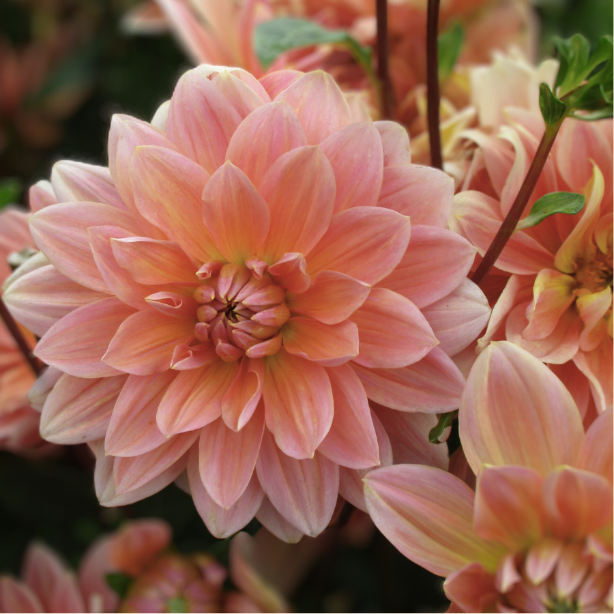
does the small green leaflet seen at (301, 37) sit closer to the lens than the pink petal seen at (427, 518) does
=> No
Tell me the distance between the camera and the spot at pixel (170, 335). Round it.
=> 24 cm
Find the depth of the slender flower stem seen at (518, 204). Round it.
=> 23 cm
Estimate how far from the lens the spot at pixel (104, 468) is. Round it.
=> 23 cm
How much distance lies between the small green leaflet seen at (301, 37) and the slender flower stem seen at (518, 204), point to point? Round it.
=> 10 cm
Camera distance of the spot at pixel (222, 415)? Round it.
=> 23 cm
